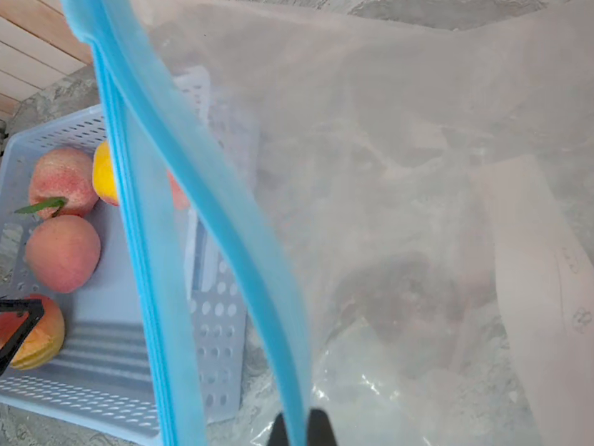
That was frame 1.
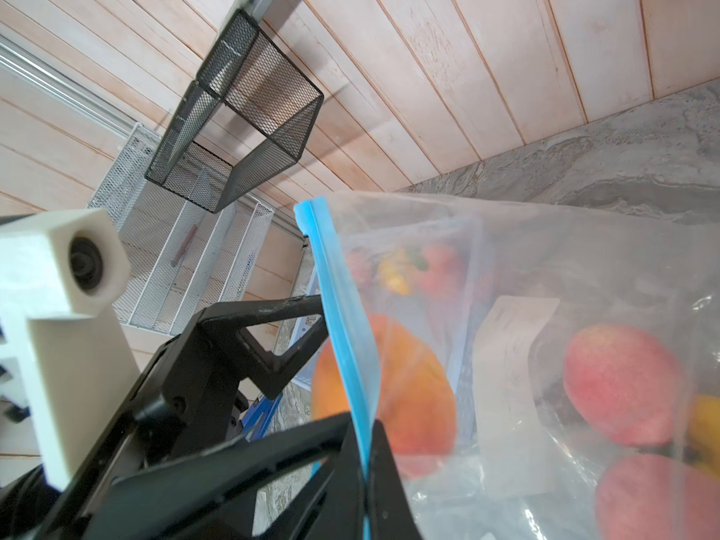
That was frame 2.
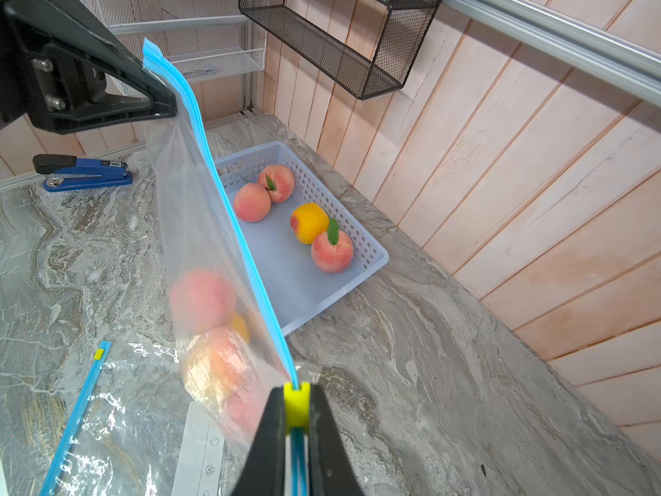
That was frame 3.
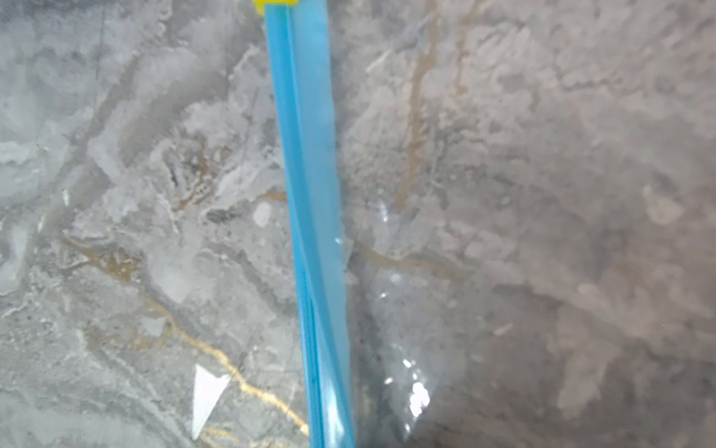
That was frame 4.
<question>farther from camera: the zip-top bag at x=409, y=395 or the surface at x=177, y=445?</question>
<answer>the surface at x=177, y=445</answer>
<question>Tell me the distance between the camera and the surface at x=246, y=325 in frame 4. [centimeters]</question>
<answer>10.3 centimeters</answer>
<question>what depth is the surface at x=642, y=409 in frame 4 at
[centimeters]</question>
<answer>7.6 centimeters</answer>
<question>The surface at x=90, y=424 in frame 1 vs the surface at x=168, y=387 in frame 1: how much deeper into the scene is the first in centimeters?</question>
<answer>26.4 centimeters</answer>
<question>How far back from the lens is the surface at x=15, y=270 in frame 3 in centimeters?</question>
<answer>39.1 centimeters</answer>
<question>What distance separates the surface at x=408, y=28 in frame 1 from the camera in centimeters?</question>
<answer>36.6 centimeters</answer>
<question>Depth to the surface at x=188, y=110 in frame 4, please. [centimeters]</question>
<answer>10.4 centimeters</answer>
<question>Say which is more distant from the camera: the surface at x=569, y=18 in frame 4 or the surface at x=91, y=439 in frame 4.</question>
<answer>the surface at x=91, y=439 in frame 4</answer>
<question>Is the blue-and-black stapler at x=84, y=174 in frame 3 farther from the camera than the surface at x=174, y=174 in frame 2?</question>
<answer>no</answer>
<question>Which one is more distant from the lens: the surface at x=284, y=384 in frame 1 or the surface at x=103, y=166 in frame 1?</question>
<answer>the surface at x=103, y=166 in frame 1</answer>
